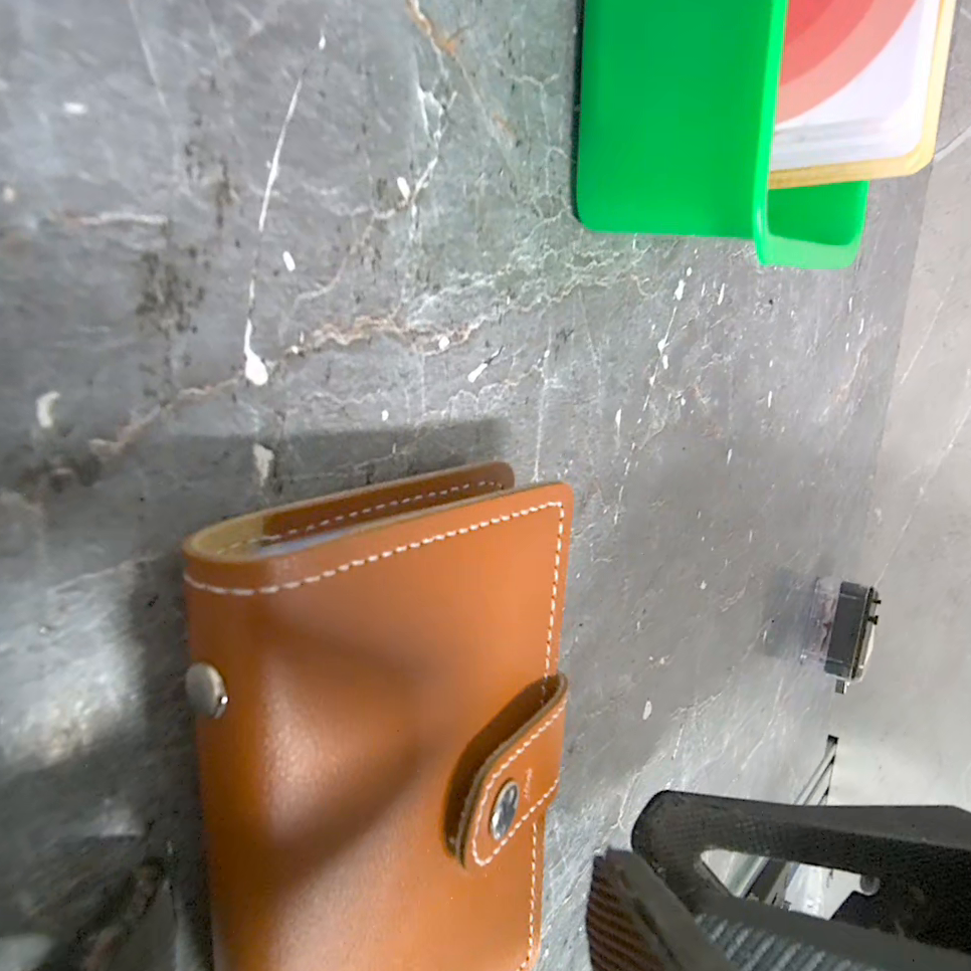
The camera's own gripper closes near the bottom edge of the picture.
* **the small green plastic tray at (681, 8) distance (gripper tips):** 14.8 centimeters
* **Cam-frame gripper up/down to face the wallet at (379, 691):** up
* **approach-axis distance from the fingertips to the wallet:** 1.5 centimeters
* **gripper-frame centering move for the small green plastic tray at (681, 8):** right by 5.4 centimeters, up by 11.0 centimeters
